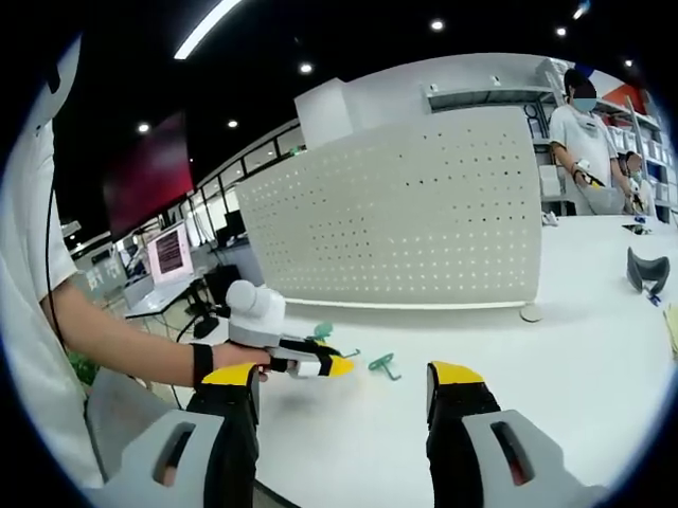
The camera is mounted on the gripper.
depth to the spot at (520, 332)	279 mm
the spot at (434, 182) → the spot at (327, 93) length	2833 mm
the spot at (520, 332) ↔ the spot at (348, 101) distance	3023 mm
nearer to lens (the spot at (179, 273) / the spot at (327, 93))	The spot at (179, 273)
